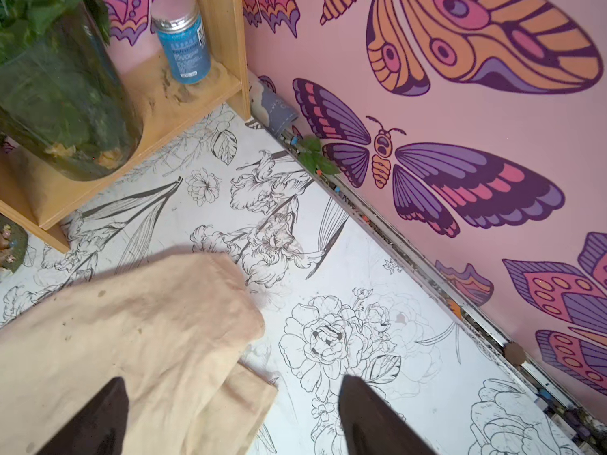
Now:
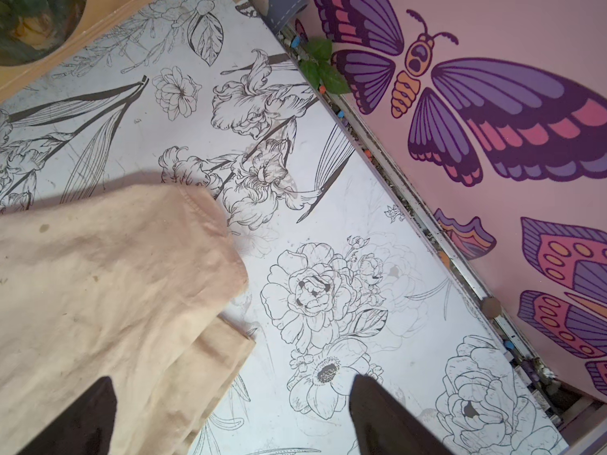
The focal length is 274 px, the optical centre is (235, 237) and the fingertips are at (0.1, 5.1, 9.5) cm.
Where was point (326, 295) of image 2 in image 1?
[339, 343]
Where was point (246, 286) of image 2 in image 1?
[263, 330]
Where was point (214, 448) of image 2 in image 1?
out of view
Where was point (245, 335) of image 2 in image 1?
[268, 382]
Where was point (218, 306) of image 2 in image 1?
[240, 347]
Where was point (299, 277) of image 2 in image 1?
[313, 328]
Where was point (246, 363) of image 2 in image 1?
[270, 412]
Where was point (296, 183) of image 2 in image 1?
[302, 246]
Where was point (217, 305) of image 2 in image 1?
[238, 345]
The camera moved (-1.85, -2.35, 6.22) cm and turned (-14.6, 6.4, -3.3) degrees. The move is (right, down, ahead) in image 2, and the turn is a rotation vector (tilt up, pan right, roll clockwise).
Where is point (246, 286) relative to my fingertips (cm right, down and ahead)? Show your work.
Match in image 1: (263, 330)
Lens distortion: small, but non-square pixels can throw off triangulation
Estimated depth ≈ 27.4 cm
Right of the camera ≈ 1.0 cm
Down from the camera ≈ 4.5 cm
From the fingertips = (right, down, depth) − fingertips = (1.0, 4.5, 27.4) − (0.1, 5.1, 9.5) = (0.9, -0.6, 17.9) cm
Between the fingers? no
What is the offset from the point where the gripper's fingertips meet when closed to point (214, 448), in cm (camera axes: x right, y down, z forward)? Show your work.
Match in image 1: out of view, so can't triangulate
Estimated depth ≈ 29.0 cm
Right of the camera ≈ -2.3 cm
Down from the camera ≈ 20.9 cm
From the fingertips = (right, down, depth) − fingertips = (-2.3, 20.9, 29.0) − (0.1, 5.1, 9.5) = (-2.4, 15.8, 19.5) cm
Between the fingers? no
